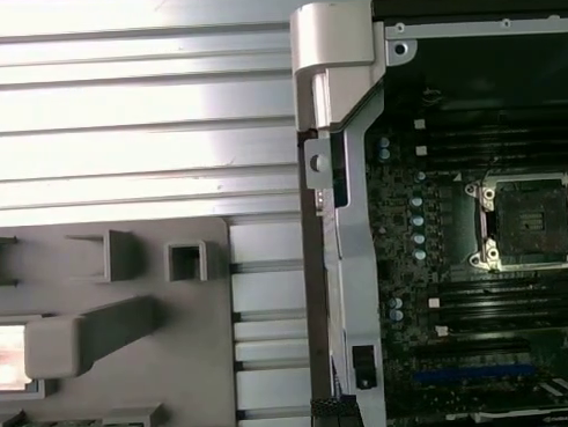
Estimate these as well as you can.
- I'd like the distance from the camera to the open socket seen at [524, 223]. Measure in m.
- 0.35 meters
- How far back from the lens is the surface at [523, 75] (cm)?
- 29 centimeters
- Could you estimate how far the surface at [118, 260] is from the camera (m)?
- 0.35 meters
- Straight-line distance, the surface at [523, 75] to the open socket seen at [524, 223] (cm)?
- 12 centimeters
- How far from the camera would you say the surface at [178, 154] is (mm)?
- 386 millimeters
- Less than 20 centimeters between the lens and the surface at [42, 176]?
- No
